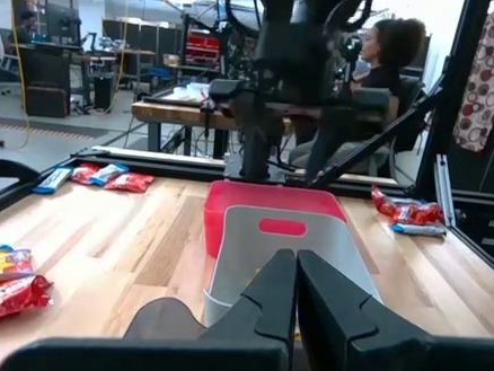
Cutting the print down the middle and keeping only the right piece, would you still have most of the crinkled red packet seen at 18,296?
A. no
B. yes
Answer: A. no
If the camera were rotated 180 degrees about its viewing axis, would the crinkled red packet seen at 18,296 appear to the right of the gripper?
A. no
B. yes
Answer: B. yes
